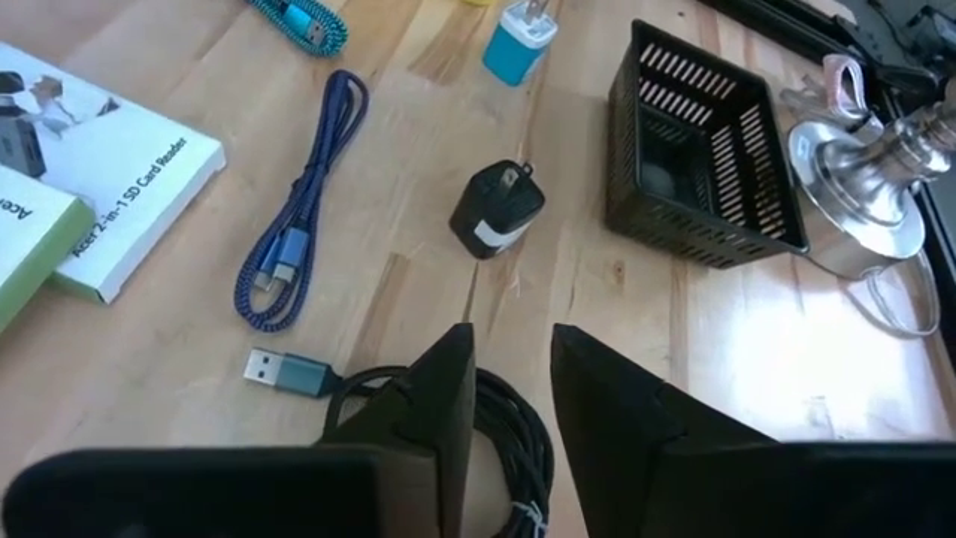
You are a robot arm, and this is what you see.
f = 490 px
State the distance between the gripper fingertips and the blue-white plug. (Unit: cm) Answer in JSON.
Answer:
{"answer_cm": 25.5}
What is the current distance between the fingertips and the small dark charger in cm? Answer in JSON.
Answer:
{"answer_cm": 13.0}
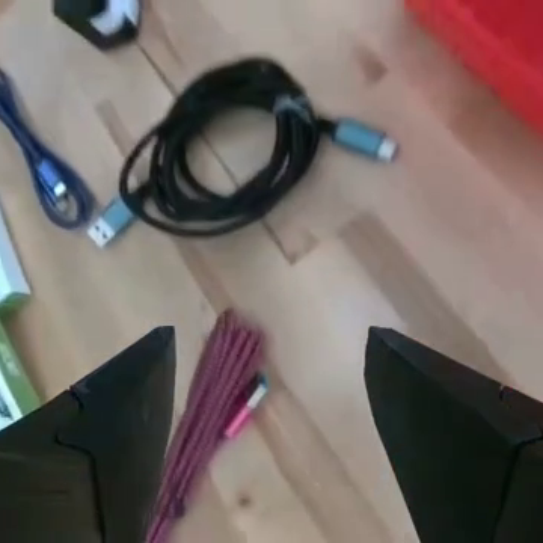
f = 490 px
State the distance between the gripper fingertips and the maroon strap at [211, 408]. (Unit: cm) Answer in JSON.
Answer:
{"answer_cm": 12.8}
